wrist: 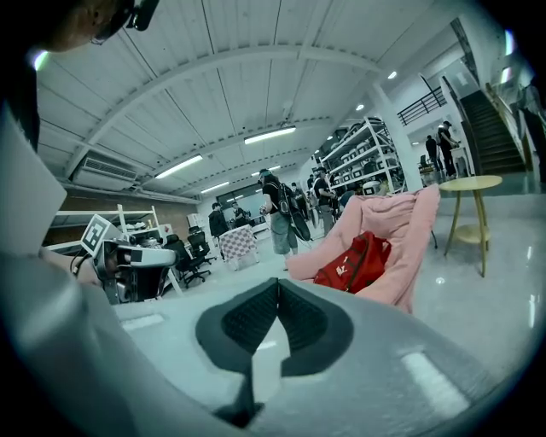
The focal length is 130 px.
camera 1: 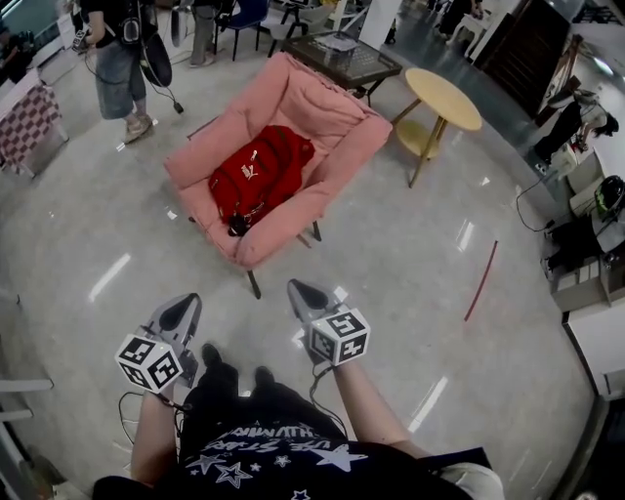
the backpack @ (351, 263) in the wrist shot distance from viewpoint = 2.0 feet
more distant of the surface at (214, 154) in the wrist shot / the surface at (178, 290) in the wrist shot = The surface at (214, 154) in the wrist shot
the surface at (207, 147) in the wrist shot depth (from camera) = 8.9 feet
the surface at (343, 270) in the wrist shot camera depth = 2.0 feet
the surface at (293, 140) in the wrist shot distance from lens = 12.8 feet
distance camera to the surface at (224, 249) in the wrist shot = 8.3 feet
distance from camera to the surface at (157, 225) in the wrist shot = 8.5 feet
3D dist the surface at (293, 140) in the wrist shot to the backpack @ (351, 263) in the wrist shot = 14.2 feet
